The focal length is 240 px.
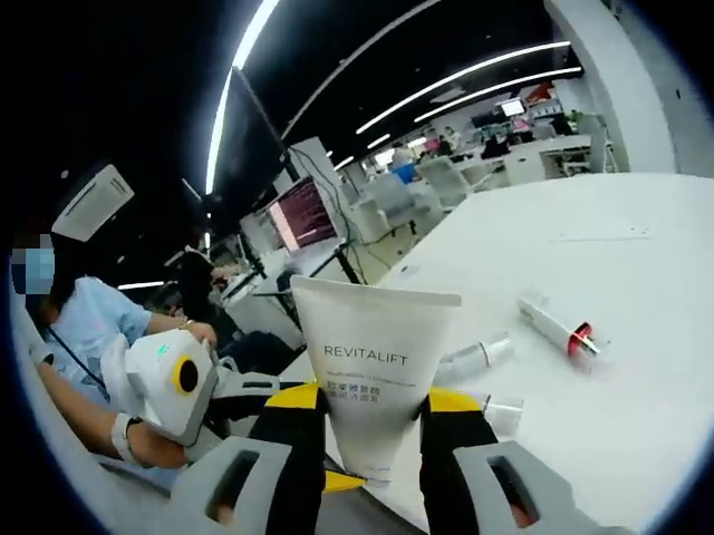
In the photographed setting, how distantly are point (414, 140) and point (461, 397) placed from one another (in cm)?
621.2

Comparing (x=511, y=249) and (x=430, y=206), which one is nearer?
(x=511, y=249)

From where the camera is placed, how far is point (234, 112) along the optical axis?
47.5cm

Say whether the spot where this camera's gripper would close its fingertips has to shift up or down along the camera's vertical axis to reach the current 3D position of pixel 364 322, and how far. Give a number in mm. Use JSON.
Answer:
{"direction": "up", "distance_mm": 41}

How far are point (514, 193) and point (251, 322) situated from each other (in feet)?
5.949

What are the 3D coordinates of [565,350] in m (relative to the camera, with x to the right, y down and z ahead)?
(0.238, 0.088, 0.210)

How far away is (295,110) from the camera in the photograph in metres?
2.900

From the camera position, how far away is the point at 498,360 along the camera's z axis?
0.270 metres

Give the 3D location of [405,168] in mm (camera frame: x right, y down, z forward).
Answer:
(422, -1386, 2720)

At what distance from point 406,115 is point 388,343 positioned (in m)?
6.374

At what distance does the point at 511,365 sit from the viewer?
25.4 centimetres

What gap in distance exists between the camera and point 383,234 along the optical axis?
359.1 cm

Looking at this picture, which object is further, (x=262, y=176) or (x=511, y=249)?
(x=262, y=176)

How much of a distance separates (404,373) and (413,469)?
0.209m

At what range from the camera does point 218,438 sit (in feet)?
0.391

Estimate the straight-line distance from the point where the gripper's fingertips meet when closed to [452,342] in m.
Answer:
0.250

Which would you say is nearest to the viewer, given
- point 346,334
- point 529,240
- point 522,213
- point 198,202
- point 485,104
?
point 346,334

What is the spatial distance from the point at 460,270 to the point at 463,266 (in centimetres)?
1.4

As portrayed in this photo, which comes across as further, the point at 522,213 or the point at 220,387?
the point at 522,213

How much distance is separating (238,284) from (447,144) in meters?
5.517

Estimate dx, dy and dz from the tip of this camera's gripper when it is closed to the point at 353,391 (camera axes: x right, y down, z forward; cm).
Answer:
(-1.9, -1.0, -3.9)

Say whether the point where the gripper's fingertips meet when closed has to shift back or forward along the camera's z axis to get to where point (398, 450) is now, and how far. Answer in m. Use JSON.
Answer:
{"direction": "back", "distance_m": 0.021}

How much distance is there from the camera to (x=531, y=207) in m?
0.613

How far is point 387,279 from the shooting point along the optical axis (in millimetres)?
664

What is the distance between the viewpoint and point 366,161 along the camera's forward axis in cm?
522.4

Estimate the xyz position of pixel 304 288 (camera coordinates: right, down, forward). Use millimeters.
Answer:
(-24, 3, 83)

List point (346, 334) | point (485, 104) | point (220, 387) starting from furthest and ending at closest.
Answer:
point (485, 104) > point (220, 387) > point (346, 334)
